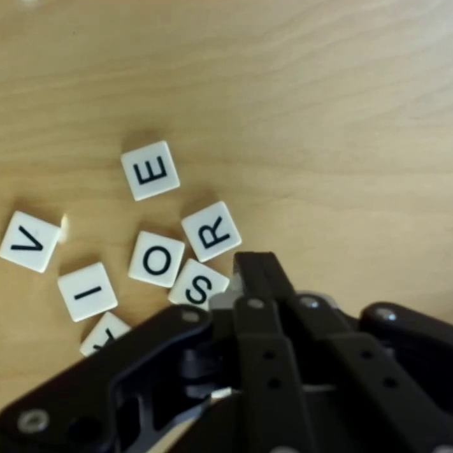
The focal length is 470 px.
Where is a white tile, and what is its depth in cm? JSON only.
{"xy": [149, 168], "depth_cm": 17.9}
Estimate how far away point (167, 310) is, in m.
0.123
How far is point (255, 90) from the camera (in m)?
0.183
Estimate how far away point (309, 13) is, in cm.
18.2
